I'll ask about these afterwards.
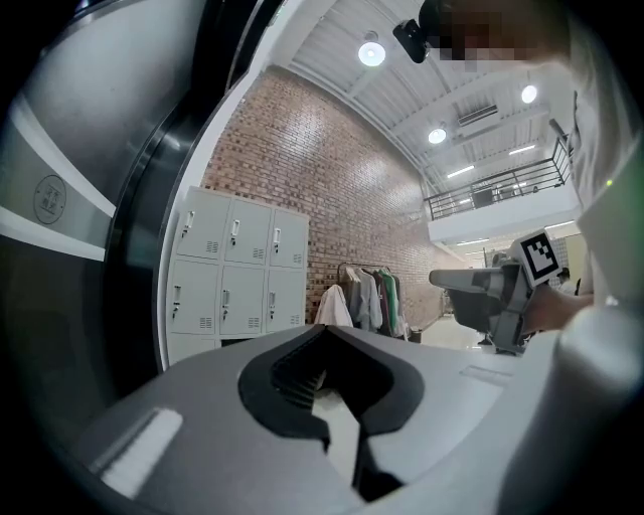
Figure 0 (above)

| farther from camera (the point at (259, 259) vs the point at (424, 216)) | the point at (424, 216) |
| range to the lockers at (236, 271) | 0.88 metres |
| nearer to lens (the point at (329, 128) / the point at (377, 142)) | the point at (329, 128) |
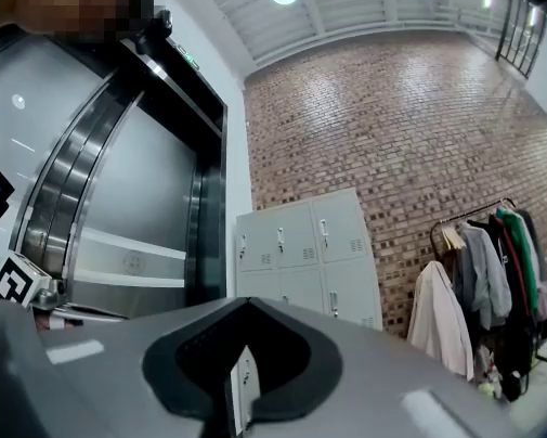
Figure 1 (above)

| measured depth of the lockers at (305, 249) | 1.05 metres |
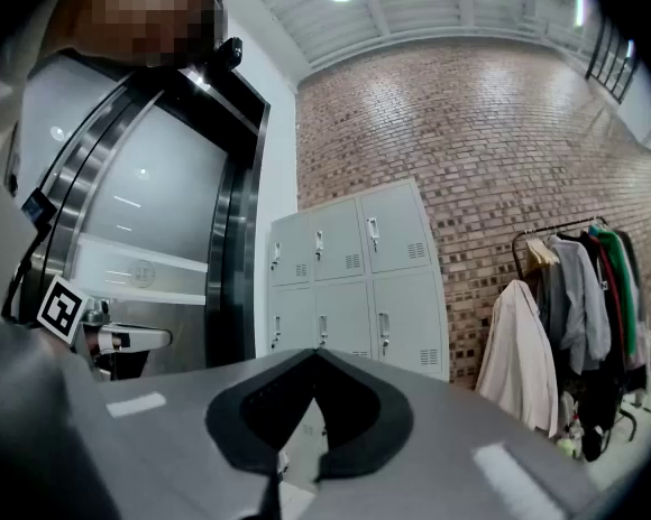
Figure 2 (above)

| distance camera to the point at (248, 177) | 1.19 metres |
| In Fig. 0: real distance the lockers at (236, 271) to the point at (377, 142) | 3.86 metres |
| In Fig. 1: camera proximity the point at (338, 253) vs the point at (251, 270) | the point at (338, 253) |
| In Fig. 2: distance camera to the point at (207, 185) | 1.05 metres |
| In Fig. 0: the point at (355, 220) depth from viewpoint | 2.16 metres |
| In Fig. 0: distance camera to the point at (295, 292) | 1.10 metres |
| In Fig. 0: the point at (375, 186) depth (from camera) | 2.58 metres |
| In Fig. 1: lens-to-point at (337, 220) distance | 1.03 metres |
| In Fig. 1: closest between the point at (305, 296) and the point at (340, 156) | the point at (305, 296) |
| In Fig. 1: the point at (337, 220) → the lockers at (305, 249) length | 0.27 metres |
